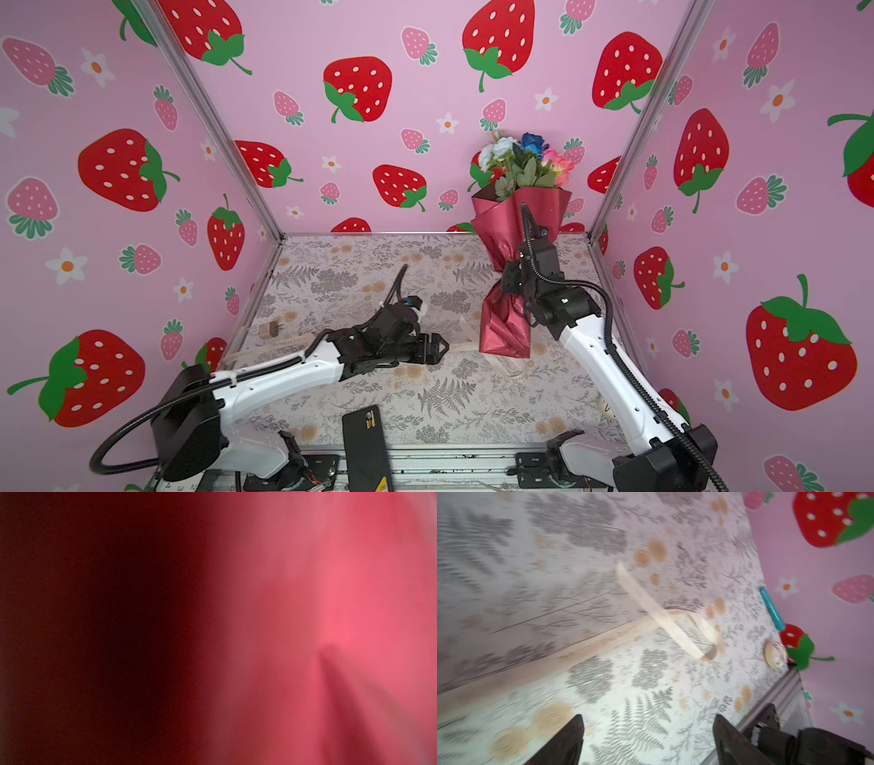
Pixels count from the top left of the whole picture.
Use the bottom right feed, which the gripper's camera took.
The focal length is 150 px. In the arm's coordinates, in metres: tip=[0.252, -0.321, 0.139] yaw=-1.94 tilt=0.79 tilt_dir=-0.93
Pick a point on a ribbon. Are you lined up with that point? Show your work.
Ribbon: at (664, 624)
Going straight down, the gripper lands at: (602, 692)
Gap right in the picture ≈ 0.100 m
Gap up in the picture ≈ 0.099 m
Picture right, in the arm's axes = (cos(yaw), sin(yaw)) = (cos(-1.94), sin(-1.94)) = (-0.361, -0.933)
Picture up, in the arm's axes = (-sin(yaw), cos(yaw)) = (0.933, -0.361)
Move = gap right × picture right + gap up × picture up = 0.100 × (-0.361, -0.933) + 0.099 × (0.933, -0.361) = (0.056, -0.129) m
Goal = tip + move = (0.252, -0.321) + (0.056, -0.129) = (0.308, -0.450) m
Length of the move = √(0.056² + (-0.129)²) = 0.141 m
Lined up (within 0.02 m)? 0.141 ≥ 0.02, so no
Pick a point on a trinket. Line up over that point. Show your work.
Trinket: at (774, 653)
Going straight down, the gripper lands at: (602, 692)
Gap right in the picture ≈ 0.426 m
Gap up in the picture ≈ 0.060 m
Picture right, in the arm's axes = (cos(yaw), sin(yaw)) = (cos(-1.94), sin(-1.94)) = (-0.361, -0.933)
Picture up, in the arm's axes = (-sin(yaw), cos(yaw)) = (0.933, -0.361)
Move = gap right × picture right + gap up × picture up = 0.426 × (-0.361, -0.933) + 0.060 × (0.933, -0.361) = (-0.098, -0.419) m
Goal = tip + move = (0.252, -0.321) + (-0.098, -0.419) = (0.154, -0.740) m
Length of the move = √((-0.098)² + (-0.419)²) = 0.430 m
Lined up before the move (within 0.02 m)? 0.430 ≥ 0.02, so no
